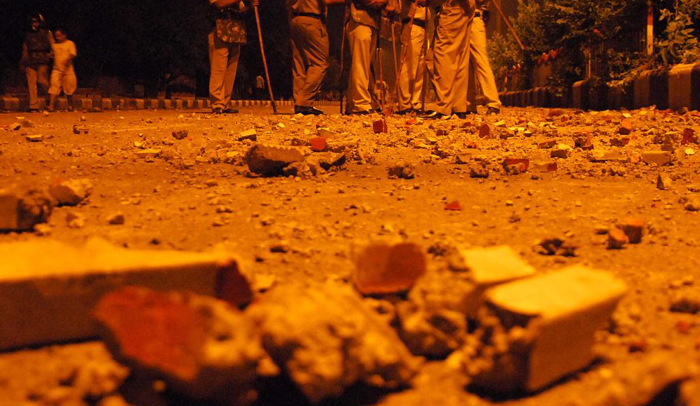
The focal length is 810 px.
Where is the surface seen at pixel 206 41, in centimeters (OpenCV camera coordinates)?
(-578, -651, 3248)

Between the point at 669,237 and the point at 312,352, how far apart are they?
1.94 meters

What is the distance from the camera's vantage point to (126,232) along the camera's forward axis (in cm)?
283

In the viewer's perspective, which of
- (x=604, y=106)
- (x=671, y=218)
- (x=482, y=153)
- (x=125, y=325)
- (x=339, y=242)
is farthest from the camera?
(x=604, y=106)

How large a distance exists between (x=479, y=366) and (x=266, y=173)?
2.75 meters

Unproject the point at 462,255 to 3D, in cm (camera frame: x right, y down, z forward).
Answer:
(27, 13, 194)

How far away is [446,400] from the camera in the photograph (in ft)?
5.23

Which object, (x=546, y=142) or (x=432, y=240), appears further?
(x=546, y=142)

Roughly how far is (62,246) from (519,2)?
15.9 meters

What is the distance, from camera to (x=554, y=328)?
157 centimetres

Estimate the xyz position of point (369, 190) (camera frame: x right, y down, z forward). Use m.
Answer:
(0.09, -0.06, 3.88)

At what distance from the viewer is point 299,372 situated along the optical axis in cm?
147

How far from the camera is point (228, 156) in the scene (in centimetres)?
479

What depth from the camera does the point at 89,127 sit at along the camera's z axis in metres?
7.35

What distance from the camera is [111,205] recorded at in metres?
3.38

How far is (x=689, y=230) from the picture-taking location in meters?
3.12

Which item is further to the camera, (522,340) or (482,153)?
(482,153)

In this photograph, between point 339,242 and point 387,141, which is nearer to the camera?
point 339,242

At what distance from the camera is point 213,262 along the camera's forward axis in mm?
1783

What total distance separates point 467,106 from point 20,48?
18.1 metres

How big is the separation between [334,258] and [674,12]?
957 cm

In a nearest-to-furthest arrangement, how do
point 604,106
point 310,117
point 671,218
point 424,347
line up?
point 424,347
point 671,218
point 310,117
point 604,106

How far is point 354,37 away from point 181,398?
8524mm
